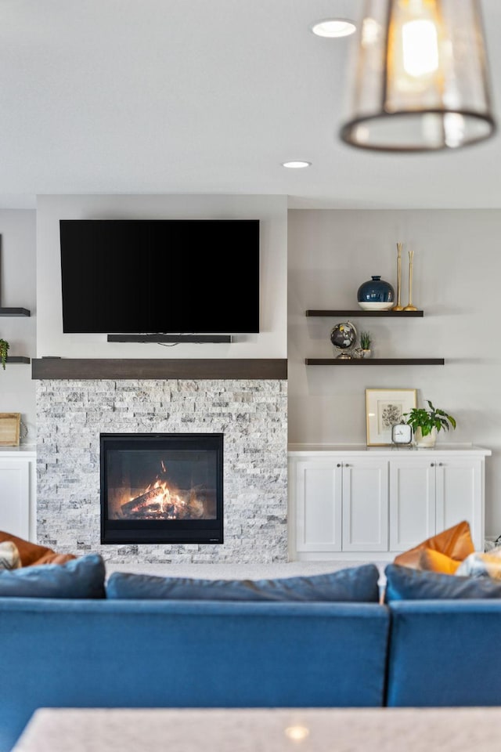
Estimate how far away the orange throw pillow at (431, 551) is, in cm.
280.9
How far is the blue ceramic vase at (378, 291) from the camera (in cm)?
602.3
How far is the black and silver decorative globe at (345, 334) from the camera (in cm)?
611.7
